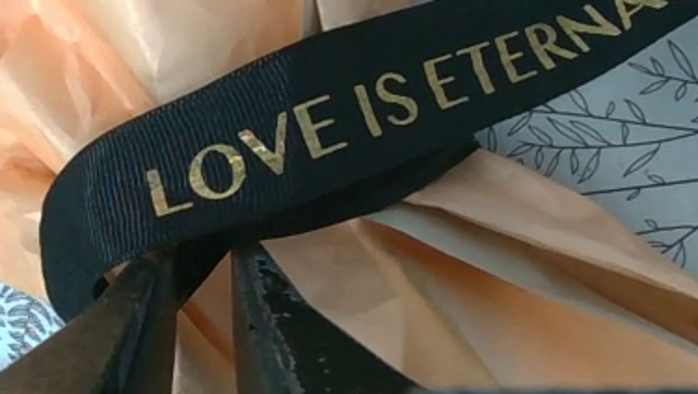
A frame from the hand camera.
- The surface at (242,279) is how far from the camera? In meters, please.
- 0.124 meters from the camera.
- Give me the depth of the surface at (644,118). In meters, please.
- That's 0.178 meters.
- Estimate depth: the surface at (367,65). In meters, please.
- Roughly 0.143 meters from the viewpoint.
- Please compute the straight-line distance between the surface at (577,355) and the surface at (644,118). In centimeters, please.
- 5.2 centimeters
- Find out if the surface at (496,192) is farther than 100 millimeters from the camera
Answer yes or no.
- Yes
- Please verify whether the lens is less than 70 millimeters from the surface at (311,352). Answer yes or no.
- No
